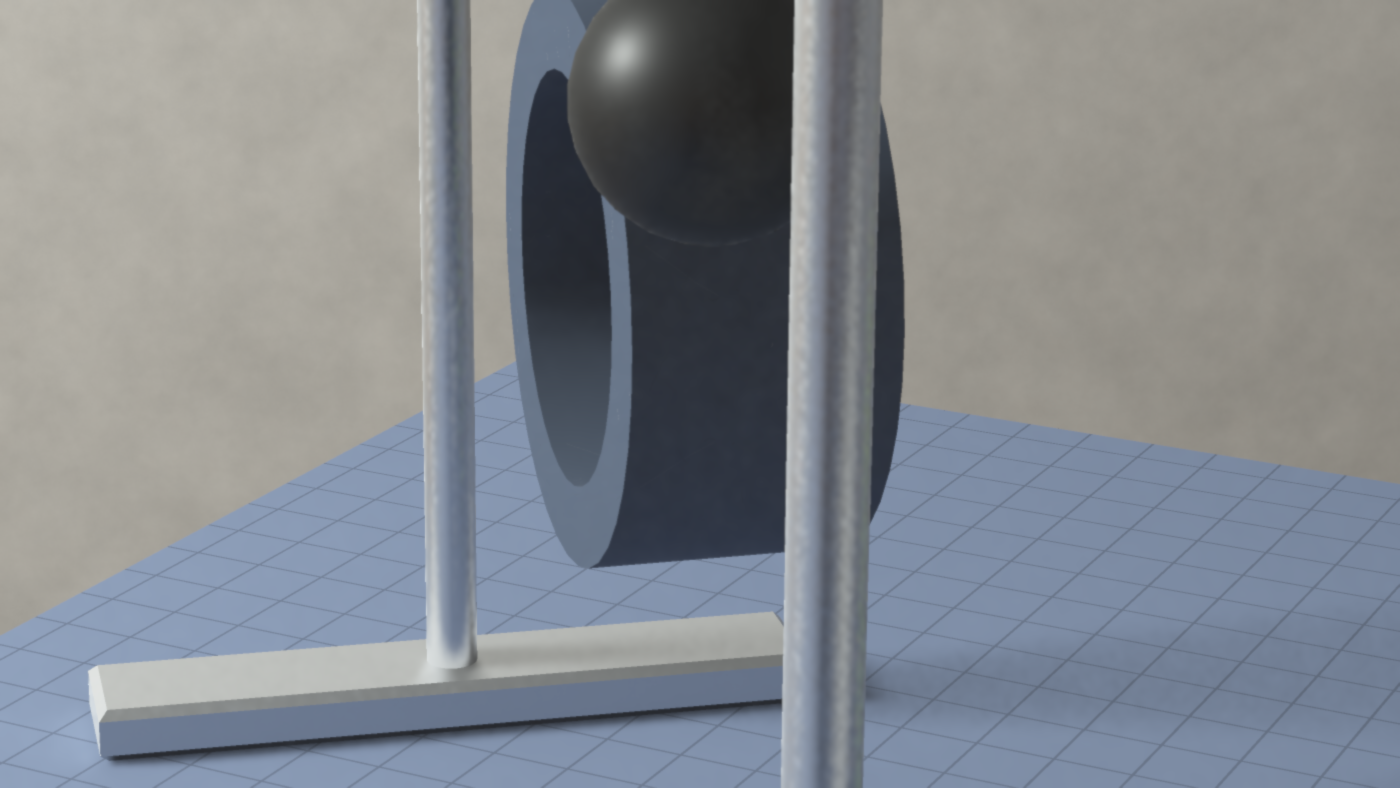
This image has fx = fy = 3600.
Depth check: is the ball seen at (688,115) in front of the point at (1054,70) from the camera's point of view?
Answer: Yes.
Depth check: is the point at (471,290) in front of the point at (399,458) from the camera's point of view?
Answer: Yes.
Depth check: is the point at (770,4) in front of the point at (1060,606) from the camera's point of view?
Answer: Yes.
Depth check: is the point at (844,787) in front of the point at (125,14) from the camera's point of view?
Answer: Yes.
